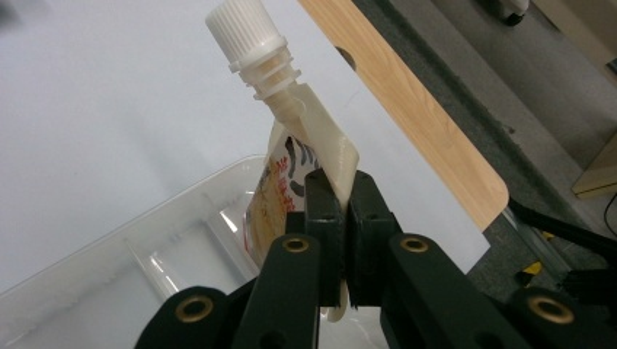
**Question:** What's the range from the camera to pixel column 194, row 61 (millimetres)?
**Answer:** 296 mm.

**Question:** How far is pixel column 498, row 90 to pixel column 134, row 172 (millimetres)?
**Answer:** About 1457 mm apart.

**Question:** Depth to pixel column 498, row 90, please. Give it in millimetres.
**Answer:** Roughly 1313 mm from the viewpoint.

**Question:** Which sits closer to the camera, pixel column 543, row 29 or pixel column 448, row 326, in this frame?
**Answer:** That would be pixel column 448, row 326.

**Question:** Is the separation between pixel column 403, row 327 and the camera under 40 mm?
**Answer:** no

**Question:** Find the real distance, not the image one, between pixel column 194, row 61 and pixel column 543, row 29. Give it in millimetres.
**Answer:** It's about 1884 mm.

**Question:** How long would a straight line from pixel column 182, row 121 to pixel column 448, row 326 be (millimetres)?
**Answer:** Straight line: 269 mm.

